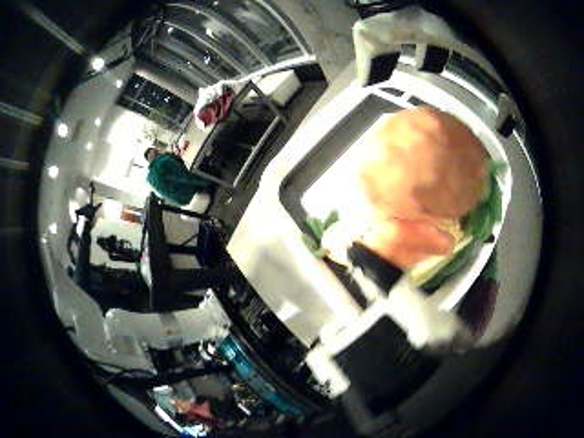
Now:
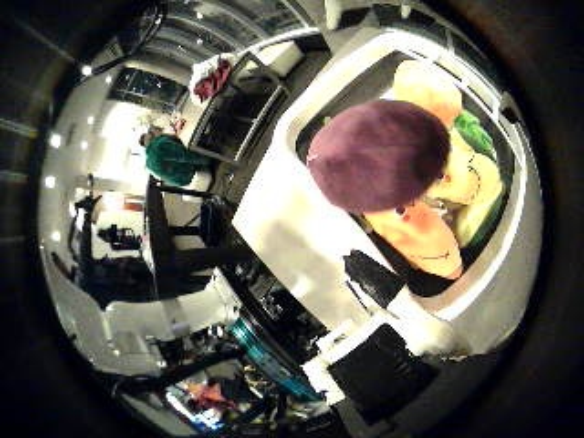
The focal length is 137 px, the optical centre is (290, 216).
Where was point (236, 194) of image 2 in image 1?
[232, 218]
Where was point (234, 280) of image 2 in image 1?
[226, 301]
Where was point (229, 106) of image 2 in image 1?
[230, 132]
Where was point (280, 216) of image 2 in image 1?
[270, 245]
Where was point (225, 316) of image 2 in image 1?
[215, 333]
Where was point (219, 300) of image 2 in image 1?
[211, 318]
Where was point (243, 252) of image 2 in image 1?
[236, 275]
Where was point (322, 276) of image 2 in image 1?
[305, 301]
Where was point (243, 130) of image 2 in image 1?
[243, 156]
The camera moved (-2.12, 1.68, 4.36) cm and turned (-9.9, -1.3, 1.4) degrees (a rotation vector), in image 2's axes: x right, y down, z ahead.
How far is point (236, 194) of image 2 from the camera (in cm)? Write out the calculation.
Same point in image 1: (232, 218)
Lens distortion: small
Corrected for the turn = (232, 218) rotated by (9.9, 1.3, -1.4) degrees = (235, 196)
Disparity in y = 196 − 194 = 2 px, too small to triangulate
Depth ≈ 149.2 cm
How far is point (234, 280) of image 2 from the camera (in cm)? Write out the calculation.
Same point in image 1: (226, 301)
Lens distortion: too large to triangulate
Depth ≈ 35.1 cm
